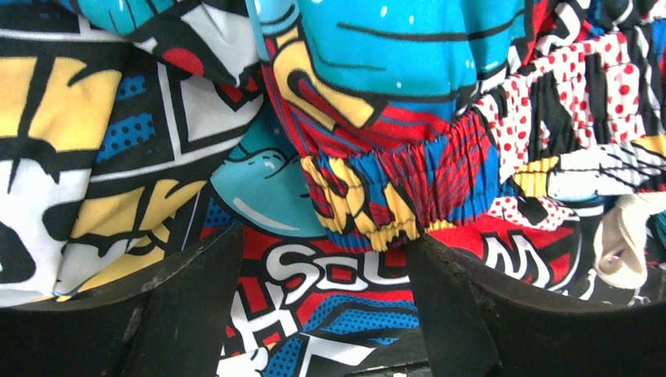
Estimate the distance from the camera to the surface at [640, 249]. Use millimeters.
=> I'd say 169 millimeters.
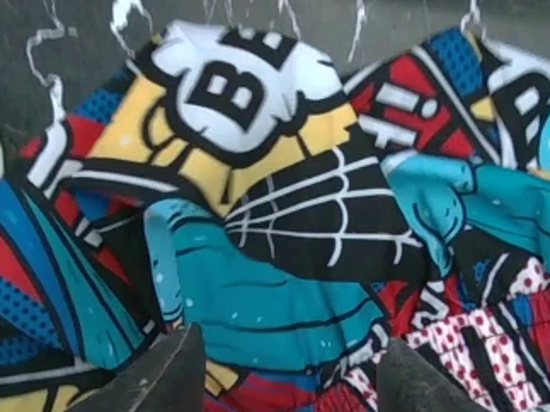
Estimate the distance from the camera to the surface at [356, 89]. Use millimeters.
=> I'd say 284 millimeters.
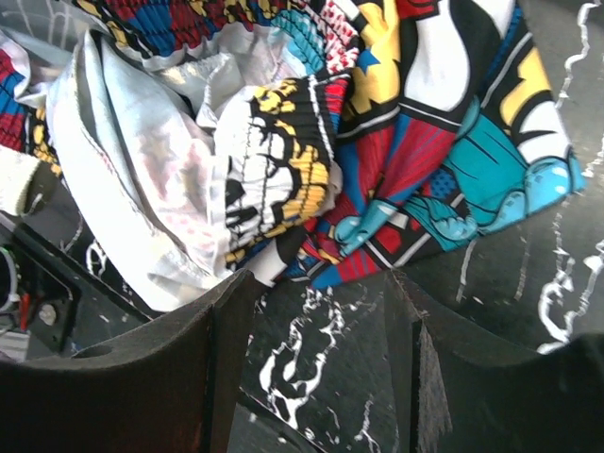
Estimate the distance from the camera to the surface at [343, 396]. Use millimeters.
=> I'd say 252 millimeters.
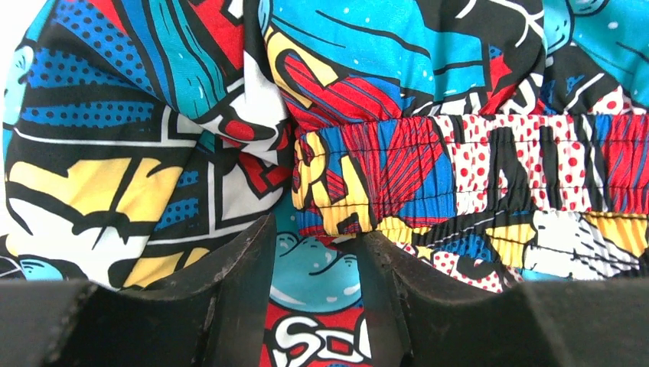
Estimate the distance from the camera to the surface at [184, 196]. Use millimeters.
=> I'd say 151 millimeters.
